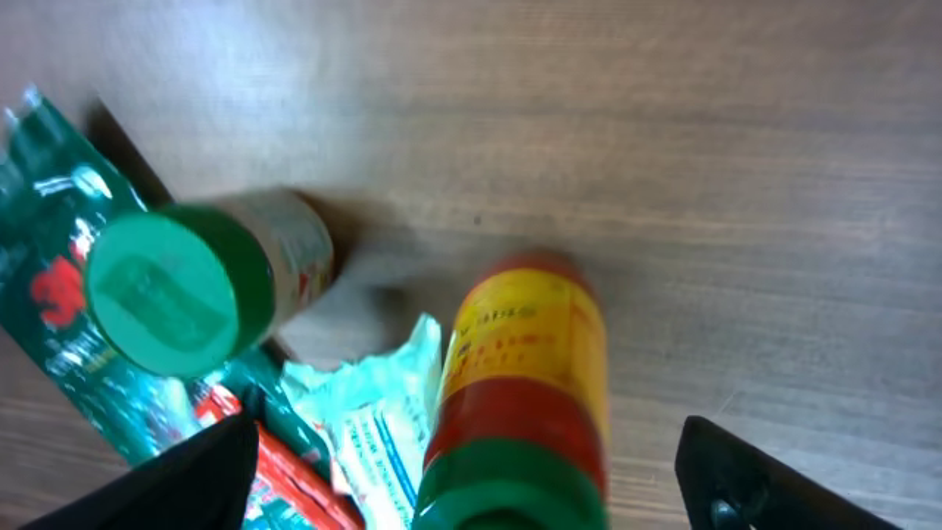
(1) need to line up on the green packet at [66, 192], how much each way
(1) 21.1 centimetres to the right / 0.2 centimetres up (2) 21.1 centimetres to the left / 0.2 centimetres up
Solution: 2
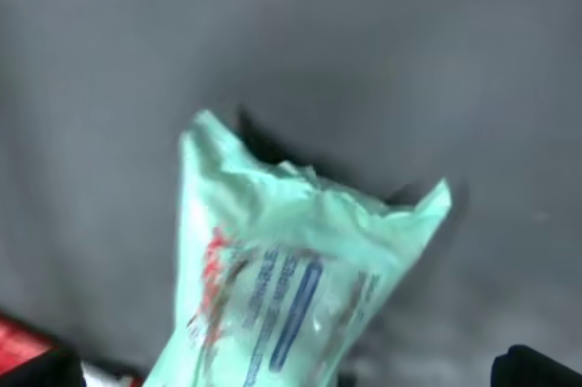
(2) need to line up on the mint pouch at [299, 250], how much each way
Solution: 0.2 centimetres to the right / 0.5 centimetres up
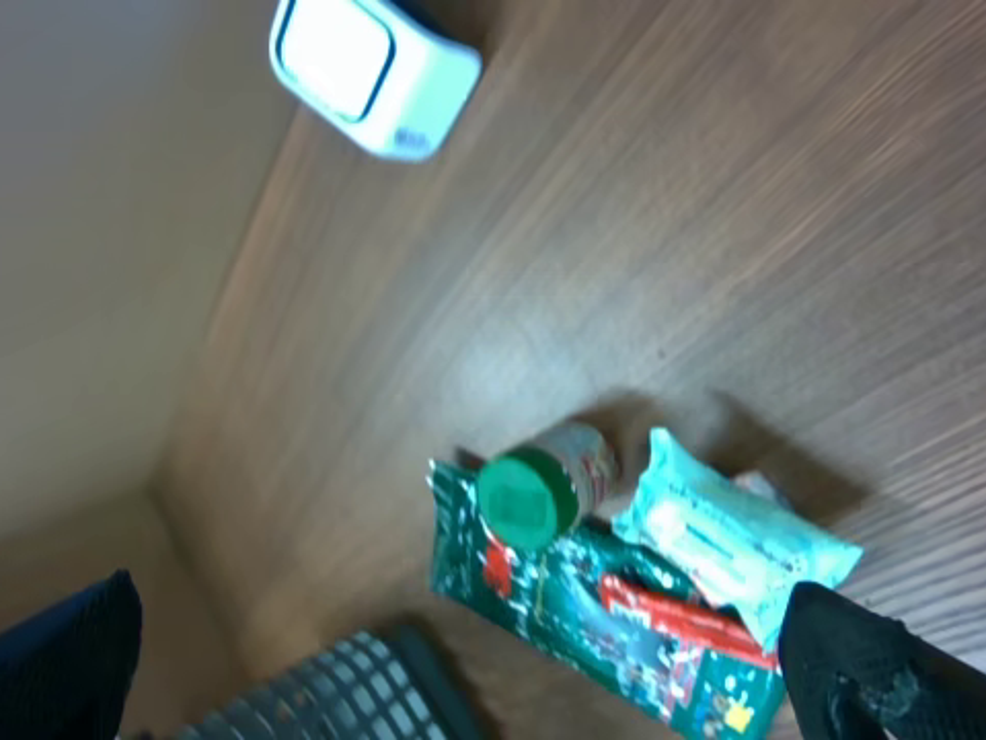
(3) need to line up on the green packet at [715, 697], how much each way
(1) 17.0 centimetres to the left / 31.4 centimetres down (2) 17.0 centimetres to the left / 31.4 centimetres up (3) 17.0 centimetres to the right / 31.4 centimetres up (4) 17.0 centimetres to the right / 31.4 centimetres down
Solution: 4
